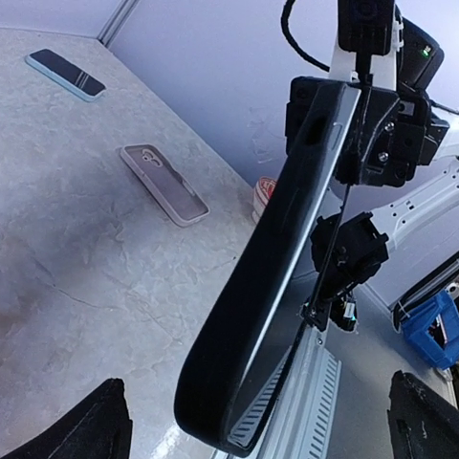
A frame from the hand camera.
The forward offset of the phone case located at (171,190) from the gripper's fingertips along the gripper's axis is 15 inches.
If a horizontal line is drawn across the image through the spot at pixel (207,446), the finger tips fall above it.
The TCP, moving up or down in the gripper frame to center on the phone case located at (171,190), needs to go 3 inches down.
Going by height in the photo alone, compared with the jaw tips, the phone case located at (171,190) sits higher.
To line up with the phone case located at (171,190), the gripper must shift left.
